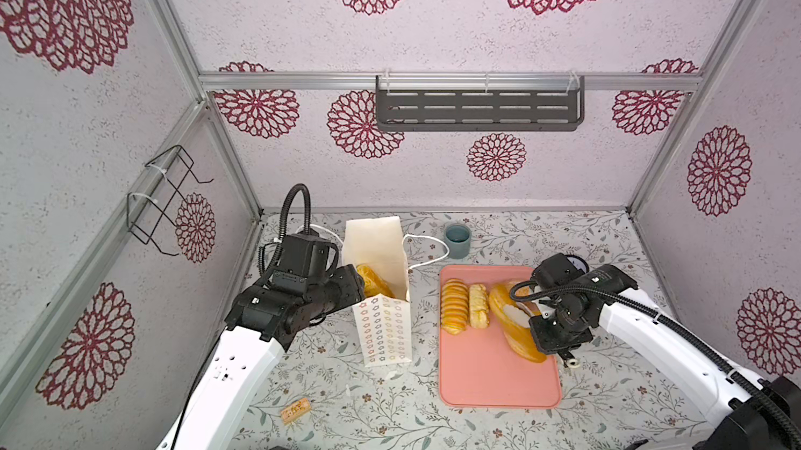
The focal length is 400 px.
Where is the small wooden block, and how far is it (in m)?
(302, 407), 0.846 m
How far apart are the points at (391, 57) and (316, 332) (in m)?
0.675
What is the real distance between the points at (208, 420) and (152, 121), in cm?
68.5
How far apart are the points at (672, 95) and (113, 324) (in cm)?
131.5
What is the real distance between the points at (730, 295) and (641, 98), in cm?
51.7
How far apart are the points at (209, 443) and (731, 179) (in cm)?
108.7
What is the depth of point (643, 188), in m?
1.198
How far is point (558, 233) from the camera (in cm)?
119.0
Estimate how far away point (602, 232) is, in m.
1.188
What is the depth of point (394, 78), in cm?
93.4
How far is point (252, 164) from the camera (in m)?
1.147
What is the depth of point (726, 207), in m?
0.918
